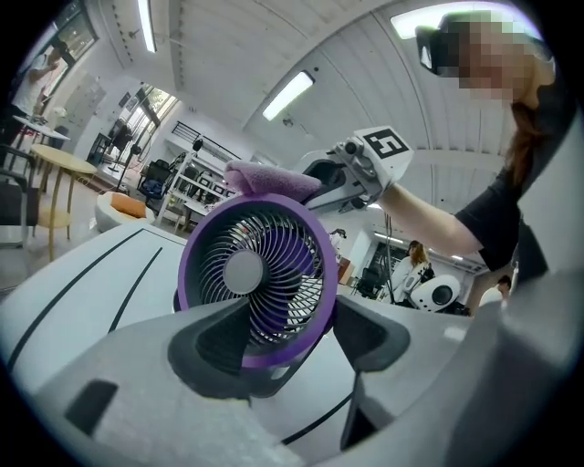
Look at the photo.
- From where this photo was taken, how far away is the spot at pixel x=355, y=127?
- About 179.8 cm
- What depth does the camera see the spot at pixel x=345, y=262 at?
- About 494.4 cm
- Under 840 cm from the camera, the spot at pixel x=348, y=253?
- Yes
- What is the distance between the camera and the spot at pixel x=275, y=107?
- About 165.6 cm
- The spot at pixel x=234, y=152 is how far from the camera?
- About 703.3 cm
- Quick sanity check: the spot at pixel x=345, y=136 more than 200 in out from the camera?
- No
